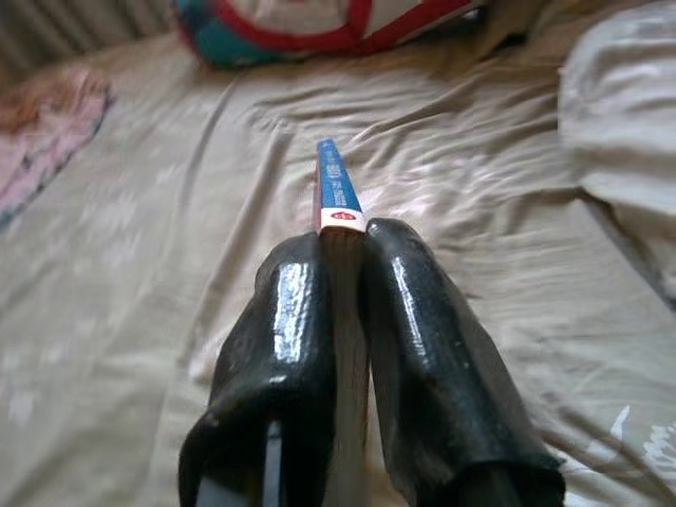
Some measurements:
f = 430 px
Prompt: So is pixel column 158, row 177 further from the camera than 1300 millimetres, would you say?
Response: No

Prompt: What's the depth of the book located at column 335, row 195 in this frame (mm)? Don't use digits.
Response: One hundred fourteen millimetres

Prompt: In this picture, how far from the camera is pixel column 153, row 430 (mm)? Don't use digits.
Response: Three hundred fifty-six millimetres

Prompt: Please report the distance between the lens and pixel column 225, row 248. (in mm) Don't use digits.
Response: Five hundred eighteen millimetres

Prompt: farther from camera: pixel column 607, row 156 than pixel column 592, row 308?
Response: Yes

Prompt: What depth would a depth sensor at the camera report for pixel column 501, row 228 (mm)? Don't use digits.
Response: Four hundred thirty millimetres

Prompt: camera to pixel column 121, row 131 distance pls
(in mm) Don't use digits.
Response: Eight hundred ninety-seven millimetres

